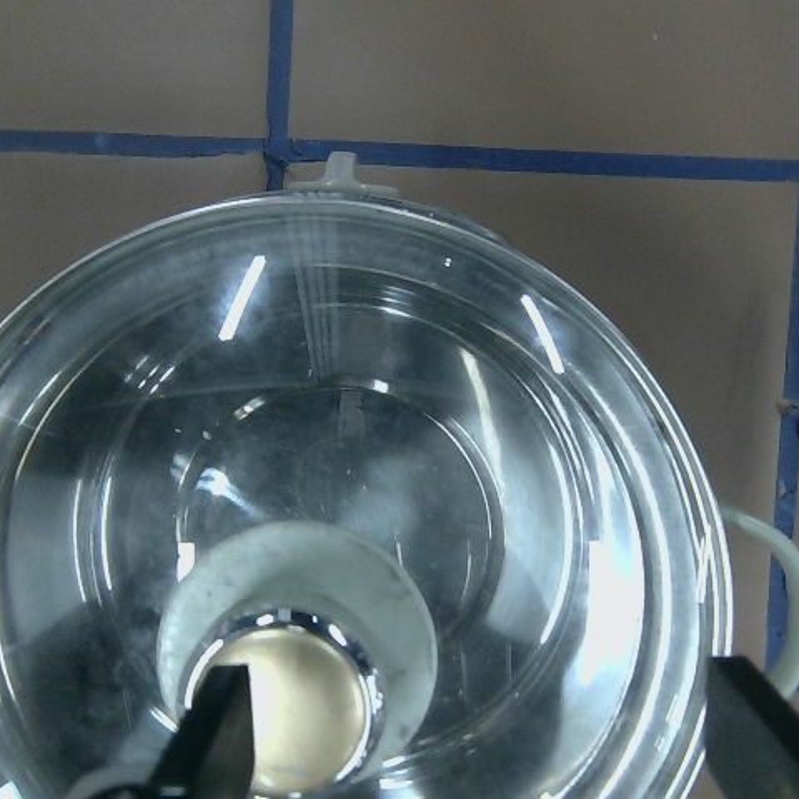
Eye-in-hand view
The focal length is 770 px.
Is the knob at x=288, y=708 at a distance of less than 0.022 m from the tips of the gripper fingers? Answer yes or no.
no
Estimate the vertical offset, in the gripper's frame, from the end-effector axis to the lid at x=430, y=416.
up by 3.7 cm
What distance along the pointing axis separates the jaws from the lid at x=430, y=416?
15.4 cm
